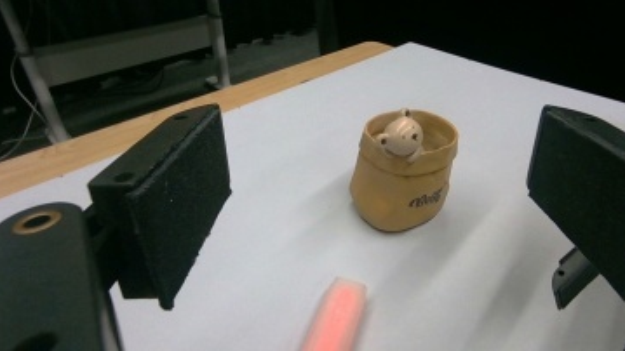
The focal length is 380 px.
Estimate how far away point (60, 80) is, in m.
1.467
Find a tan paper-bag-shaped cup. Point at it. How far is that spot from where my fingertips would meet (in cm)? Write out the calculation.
Where the fingertips would meet: pixel (368, 126), depth ≈ 10.8 cm
Tan paper-bag-shaped cup: pixel (399, 190), depth ≈ 29.1 cm
Forward = object depth - fingertip depth = 29.1 - 10.8 = 18.3 cm
Right of the fingertips ≈ 3.2 cm
Down from the fingertips ≈ 4.1 cm
Straight-line distance = sqrt(forward^2 + right^2 + down^2) = sqrt(18.3^2 + 3.2^2 + 4.1^2) = 19.0 cm
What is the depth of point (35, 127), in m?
1.562
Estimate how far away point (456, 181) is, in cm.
37.8
